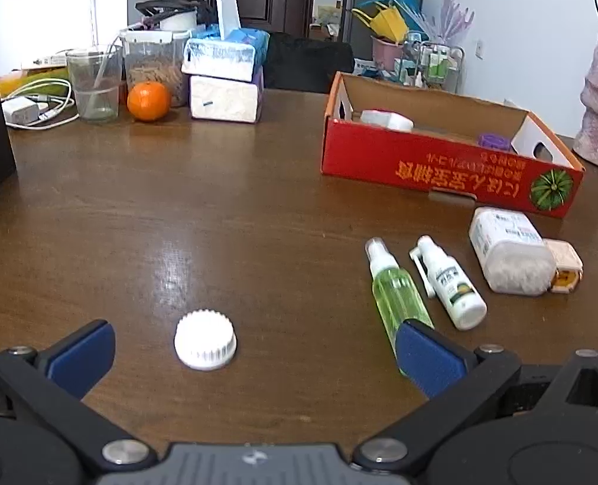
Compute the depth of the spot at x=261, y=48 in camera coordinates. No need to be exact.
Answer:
around 61 centimeters
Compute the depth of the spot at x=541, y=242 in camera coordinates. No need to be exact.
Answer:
around 36 centimeters
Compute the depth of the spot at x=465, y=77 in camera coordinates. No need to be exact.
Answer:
around 201 centimeters
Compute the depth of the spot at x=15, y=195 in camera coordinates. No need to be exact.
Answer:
around 41 centimeters
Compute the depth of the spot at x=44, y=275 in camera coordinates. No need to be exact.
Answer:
around 32 centimeters
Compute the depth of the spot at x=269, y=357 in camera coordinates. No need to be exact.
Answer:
around 29 centimeters
